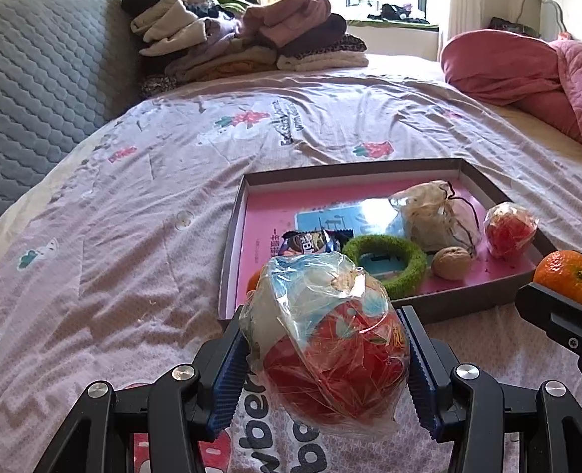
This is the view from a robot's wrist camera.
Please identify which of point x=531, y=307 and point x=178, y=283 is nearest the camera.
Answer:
point x=531, y=307
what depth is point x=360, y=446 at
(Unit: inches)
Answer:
about 6.0 inches
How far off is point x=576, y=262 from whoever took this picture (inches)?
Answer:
about 3.8 inches
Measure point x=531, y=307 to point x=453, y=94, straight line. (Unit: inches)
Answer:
about 29.6 inches
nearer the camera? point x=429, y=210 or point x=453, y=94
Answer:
point x=429, y=210
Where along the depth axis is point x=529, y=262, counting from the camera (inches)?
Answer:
about 9.4 inches
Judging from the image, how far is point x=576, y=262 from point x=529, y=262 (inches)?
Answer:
about 6.9 inches
